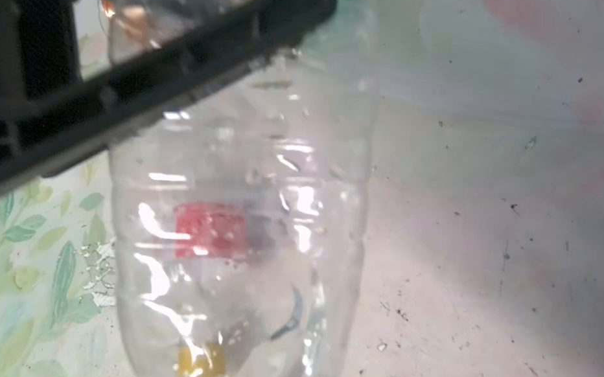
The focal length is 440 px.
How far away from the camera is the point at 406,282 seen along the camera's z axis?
26.8 cm

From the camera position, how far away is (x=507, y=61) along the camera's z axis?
11.69 inches

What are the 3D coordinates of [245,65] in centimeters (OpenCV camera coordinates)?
(-1.1, -2.2, 8.1)

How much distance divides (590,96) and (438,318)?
14.2 cm

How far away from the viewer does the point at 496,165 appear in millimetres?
277

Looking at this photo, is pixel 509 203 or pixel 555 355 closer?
pixel 555 355

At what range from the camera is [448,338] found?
253mm

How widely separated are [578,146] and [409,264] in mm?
105

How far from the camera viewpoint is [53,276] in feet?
1.14

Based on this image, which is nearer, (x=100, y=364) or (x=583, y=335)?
(x=583, y=335)

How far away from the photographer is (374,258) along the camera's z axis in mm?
277

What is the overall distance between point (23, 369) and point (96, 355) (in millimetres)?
78

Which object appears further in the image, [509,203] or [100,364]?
[100,364]

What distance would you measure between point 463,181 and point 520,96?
0.06m

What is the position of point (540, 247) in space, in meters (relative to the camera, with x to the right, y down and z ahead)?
(0.118, 0.027, 0.256)

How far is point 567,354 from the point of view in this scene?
0.779 feet

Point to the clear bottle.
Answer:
(241, 179)

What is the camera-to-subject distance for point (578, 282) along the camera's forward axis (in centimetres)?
24.7
